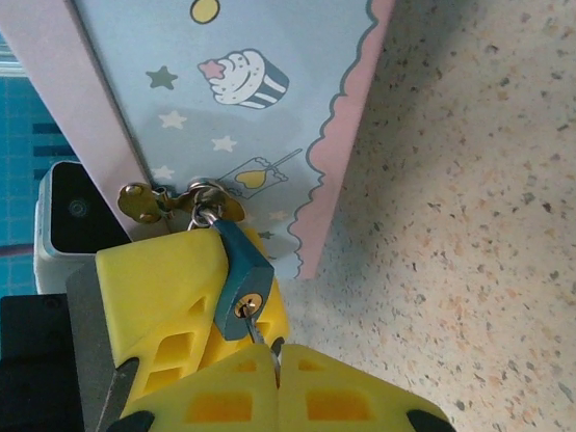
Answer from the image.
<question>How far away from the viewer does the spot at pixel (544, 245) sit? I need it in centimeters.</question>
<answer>10.2</answer>
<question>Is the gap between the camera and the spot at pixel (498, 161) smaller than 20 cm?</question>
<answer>yes</answer>
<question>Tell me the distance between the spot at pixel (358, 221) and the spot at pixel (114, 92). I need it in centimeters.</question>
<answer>13.0</answer>
